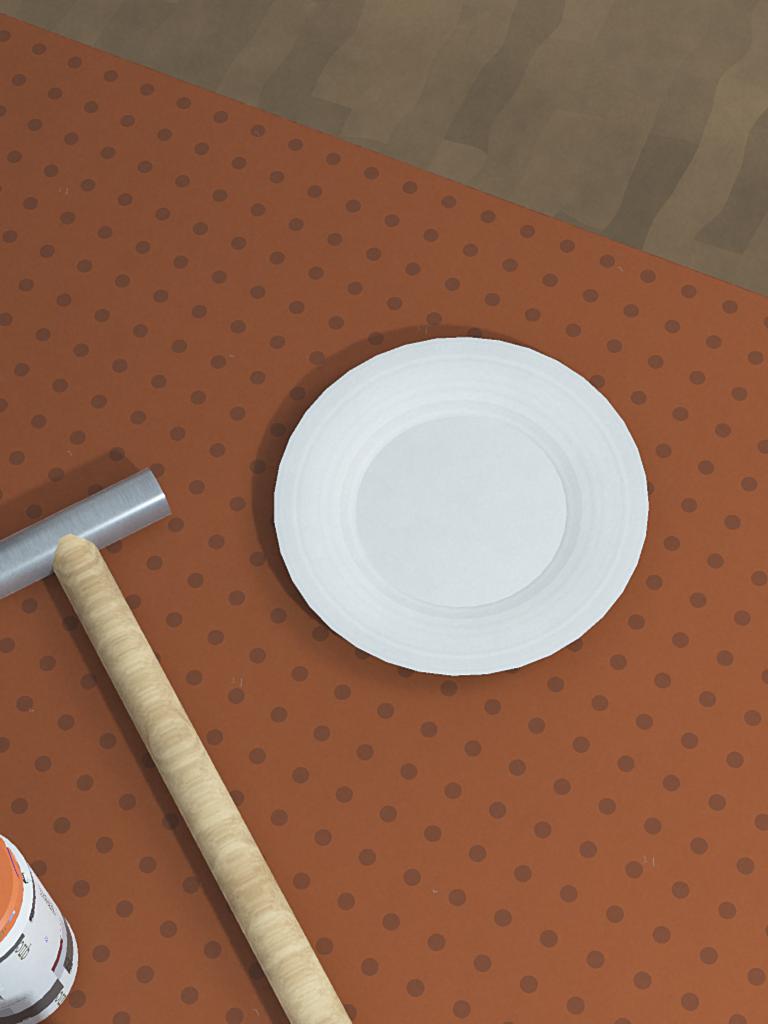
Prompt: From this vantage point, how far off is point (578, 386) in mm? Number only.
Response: 1134

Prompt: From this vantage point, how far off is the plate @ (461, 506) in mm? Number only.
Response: 1119

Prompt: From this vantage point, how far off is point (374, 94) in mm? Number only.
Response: 2207

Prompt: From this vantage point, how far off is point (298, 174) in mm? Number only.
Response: 1215

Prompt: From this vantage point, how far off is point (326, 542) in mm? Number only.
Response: 1106

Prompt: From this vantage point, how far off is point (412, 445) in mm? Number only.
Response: 1135

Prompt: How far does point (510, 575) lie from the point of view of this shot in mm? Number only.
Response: 1101

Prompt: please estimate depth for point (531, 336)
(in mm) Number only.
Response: 1165

